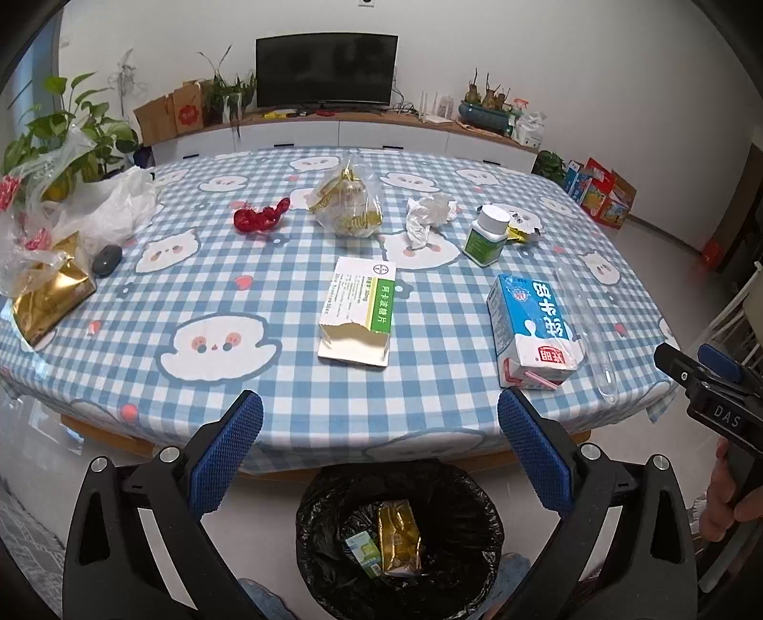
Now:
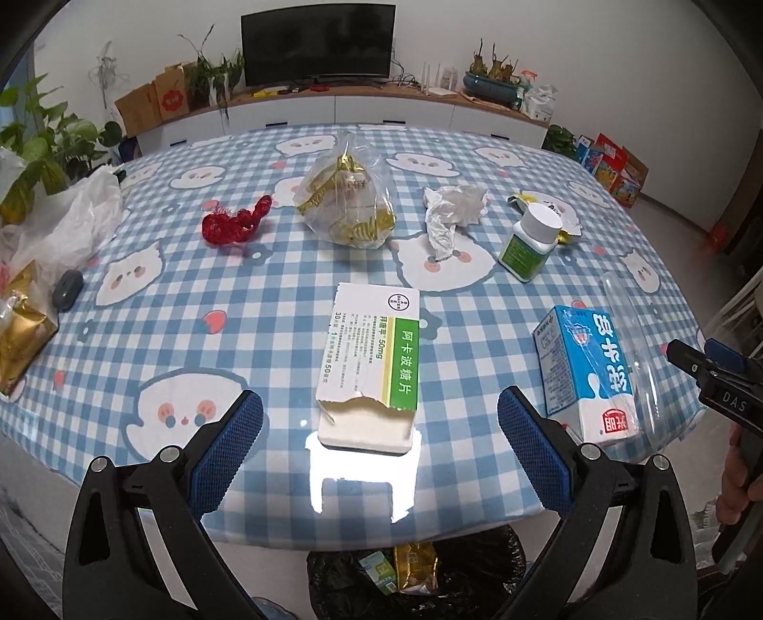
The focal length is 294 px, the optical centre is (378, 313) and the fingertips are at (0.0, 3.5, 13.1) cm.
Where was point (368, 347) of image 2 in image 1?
[357, 294]
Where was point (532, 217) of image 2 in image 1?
[485, 214]
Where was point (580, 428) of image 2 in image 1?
[516, 355]
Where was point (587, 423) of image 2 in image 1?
[523, 351]
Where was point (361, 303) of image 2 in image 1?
[354, 268]
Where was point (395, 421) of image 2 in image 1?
[374, 348]
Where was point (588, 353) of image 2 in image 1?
[526, 306]
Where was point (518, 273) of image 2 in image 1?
[477, 260]
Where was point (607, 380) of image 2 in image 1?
[543, 326]
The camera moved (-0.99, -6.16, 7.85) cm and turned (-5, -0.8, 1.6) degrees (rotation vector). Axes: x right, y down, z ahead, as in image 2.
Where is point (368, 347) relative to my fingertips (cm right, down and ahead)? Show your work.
Same point in image 1: (357, 294)
Lens distortion: small
With the camera's turn undone = (357, 294) rotated by (5, 0.8, -1.6) degrees = (360, 269)
Parallax in y = 269 - 347 = -78 px
Pixels from centre = 269 - 313 = -44 px
Depth = (focal length * move down - pixels from centre * move ahead) / parallax = (294 * (-6.16) - (-44) * 7.85) / (-78) = (-1811.04 - (-345.4)) / (-78) = -1465.64 / (-78) = 18.8 cm
Right of the camera = (x - centre x) * depth / focal length = (368 - 378) * 18.8 / 294 = -0.6 cm
Down from the camera = (y - centre y) * depth / focal length = (347 - 313) * 18.8 / 294 = 2.2 cm
From the fingertips = (right, down, depth) - fingertips = (-0.6, 2.2, 18.8) - (0.0, 3.5, 13.1) = (-0.6, -1.3, 5.7) cm
Between the fingers? no
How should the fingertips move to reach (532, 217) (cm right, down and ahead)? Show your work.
Same point in image 1: (485, 214)
Lens distortion: too large to triangulate
Depth by eye: about 21.9 cm
Right of the camera: about 13.2 cm
Down from the camera: about -8.3 cm
From the fingertips = (right, down, depth) - fingertips = (13.2, -8.3, 21.9) - (0.0, 3.5, 13.1) = (13.2, -11.8, 8.8) cm
Between the fingers? no
